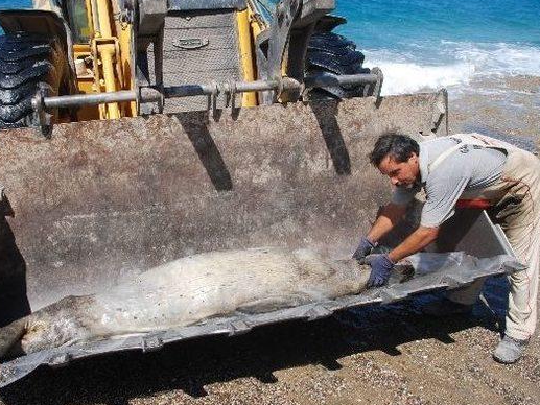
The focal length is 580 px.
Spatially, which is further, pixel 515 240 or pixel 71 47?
pixel 71 47

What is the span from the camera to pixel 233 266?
392cm

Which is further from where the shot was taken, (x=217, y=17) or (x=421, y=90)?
(x=421, y=90)

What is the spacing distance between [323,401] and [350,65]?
10.5ft

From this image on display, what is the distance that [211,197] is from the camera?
4458mm

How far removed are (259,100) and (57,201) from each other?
2061 mm

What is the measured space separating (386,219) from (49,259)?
8.22ft

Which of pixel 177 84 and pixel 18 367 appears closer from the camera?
pixel 18 367

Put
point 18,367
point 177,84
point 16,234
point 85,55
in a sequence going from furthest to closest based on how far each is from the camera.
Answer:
point 85,55
point 177,84
point 16,234
point 18,367

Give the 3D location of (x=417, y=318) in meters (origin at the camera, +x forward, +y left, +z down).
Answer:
(4.73, -1.18, 0.94)

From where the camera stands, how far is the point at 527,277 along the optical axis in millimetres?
4240

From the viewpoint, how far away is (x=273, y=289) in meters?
3.88

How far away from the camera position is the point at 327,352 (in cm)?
426

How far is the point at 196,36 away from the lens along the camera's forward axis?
5.01m

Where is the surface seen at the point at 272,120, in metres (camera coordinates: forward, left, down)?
(4.39, -0.02, -0.62)

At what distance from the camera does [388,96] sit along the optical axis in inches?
182

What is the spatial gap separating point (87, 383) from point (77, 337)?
0.44 metres

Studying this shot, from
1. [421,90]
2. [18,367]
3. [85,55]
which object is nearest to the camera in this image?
[18,367]

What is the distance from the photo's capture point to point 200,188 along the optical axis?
4405 mm

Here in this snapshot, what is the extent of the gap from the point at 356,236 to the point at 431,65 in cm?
1300

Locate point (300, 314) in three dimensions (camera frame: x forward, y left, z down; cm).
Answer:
(337, -17, 65)

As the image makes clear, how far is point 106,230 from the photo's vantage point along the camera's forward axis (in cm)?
423

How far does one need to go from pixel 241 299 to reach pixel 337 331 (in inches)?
41.9
